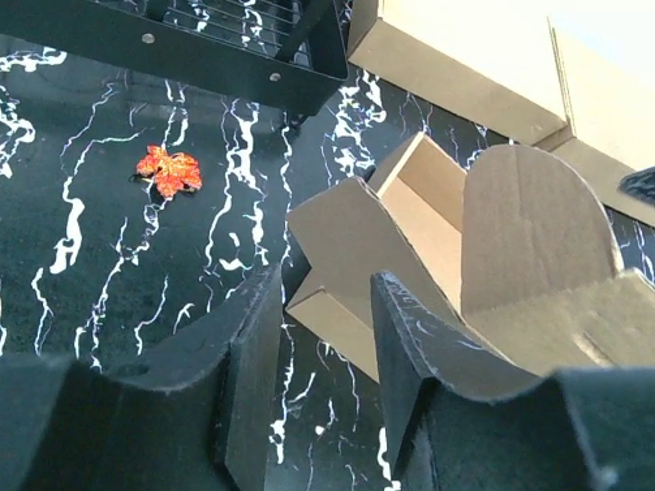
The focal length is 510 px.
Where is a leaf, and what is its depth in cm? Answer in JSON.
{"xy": [167, 172], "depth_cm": 36.8}
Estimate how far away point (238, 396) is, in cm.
8.6
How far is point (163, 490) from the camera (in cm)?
5.7
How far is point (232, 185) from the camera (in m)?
0.399
